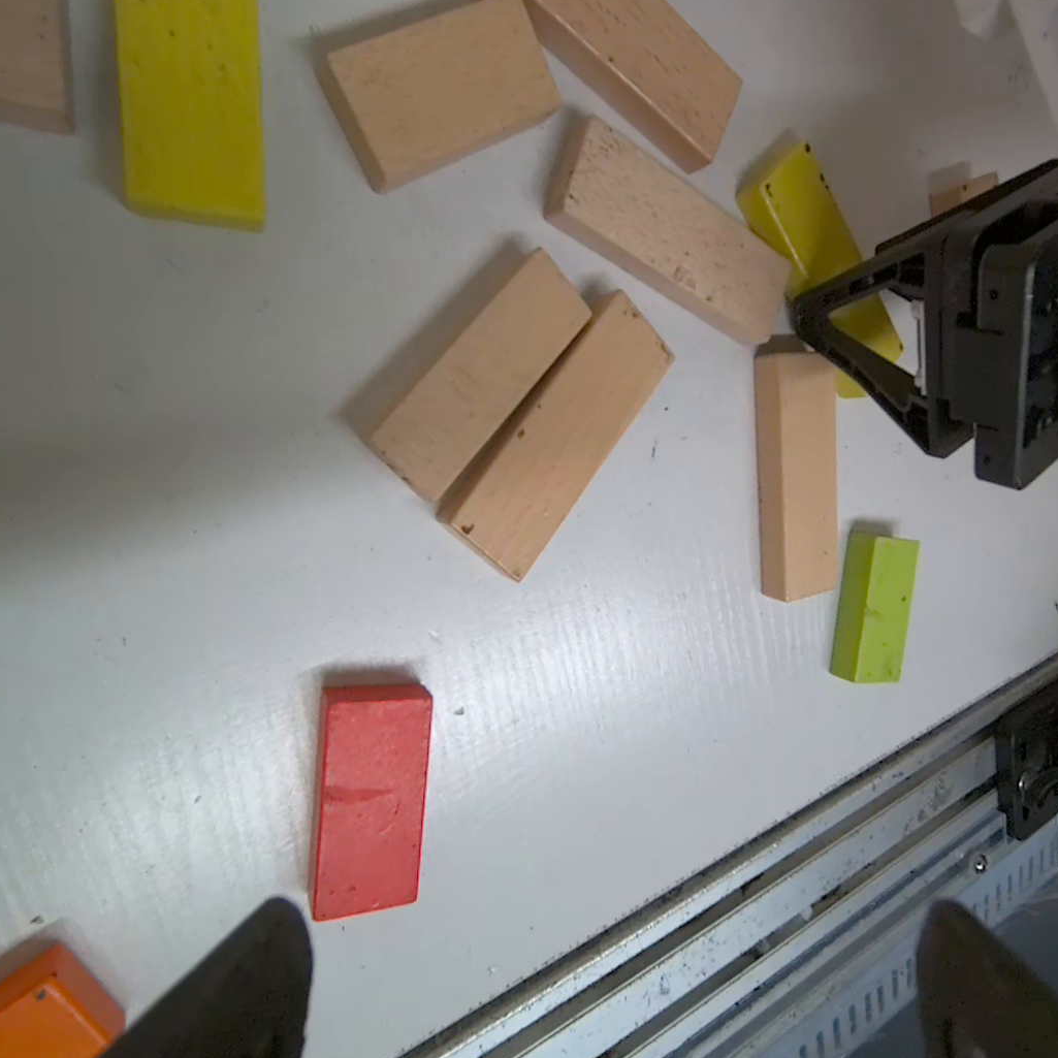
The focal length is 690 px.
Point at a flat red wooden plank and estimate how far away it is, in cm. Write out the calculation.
Pixel: (372, 799)
Opposite edges: (365, 914), (377, 684)
Apparent size = √((377 - 365)² + (914 - 684)²) = 230 px
True size ≈ 6.3 cm
Depth = focal length · true size / apparent size = 690 · 6.3 / 230 = 18.9 cm
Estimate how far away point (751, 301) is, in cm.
24.3
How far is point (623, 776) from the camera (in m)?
0.25
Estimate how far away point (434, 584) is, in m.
0.21
